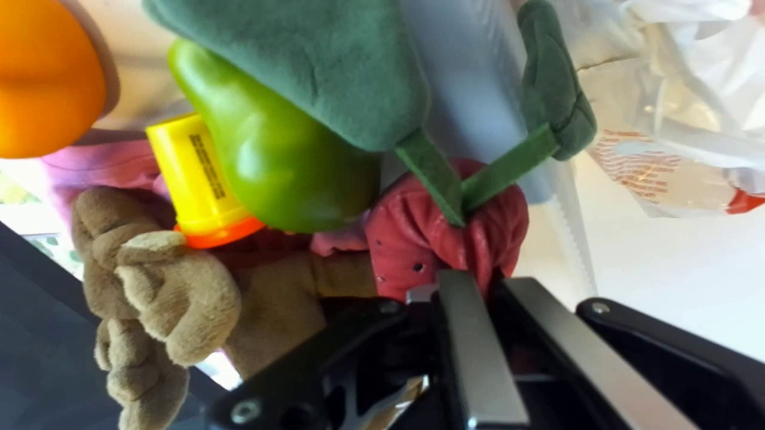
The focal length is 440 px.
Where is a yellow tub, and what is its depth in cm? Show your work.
Position in the image: (192, 173)
Edges: (158, 123), (229, 243)
Apparent size = √((229 − 158)² + (243 − 123)²) = 139 px
Actual size ≈ 5.8 cm
Distance = focal length × actual size / apparent size = 440 × 5.8 / 139 = 18.4 cm
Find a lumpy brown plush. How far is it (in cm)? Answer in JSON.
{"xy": [186, 292], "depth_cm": 18.5}
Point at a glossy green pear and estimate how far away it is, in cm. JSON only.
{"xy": [256, 143], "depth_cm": 14.5}
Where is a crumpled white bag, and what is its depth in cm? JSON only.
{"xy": [693, 113], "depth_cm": 21.7}
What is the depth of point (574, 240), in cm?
23.8
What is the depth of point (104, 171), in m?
0.218
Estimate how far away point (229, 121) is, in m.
0.146
